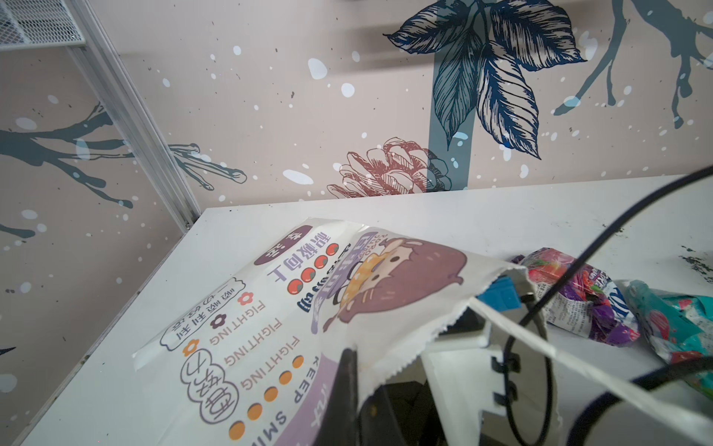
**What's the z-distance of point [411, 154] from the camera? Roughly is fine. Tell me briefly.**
516 mm, roughly.

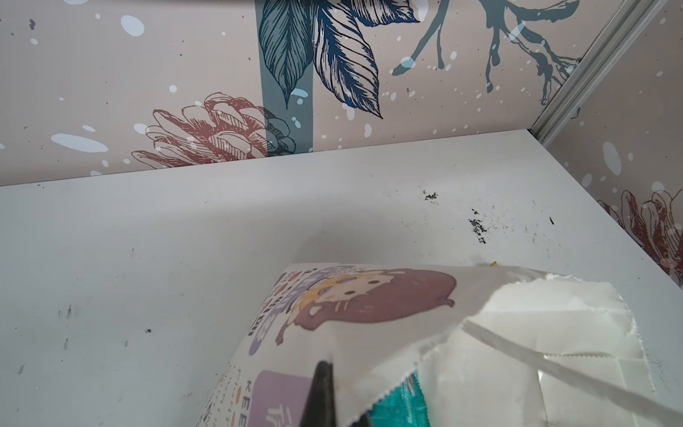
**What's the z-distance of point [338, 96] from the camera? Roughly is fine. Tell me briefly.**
513 mm, roughly.

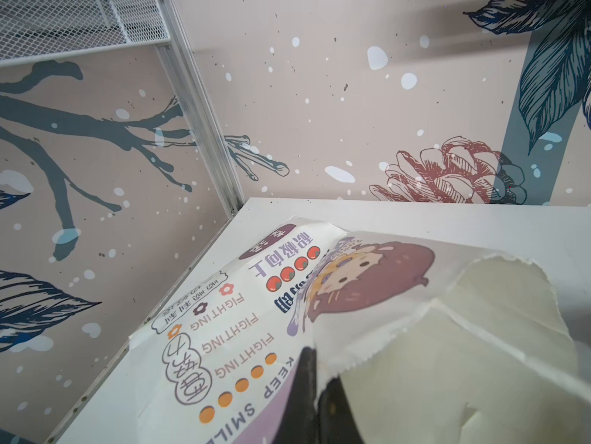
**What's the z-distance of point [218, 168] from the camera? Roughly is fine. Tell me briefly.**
575 mm, roughly.

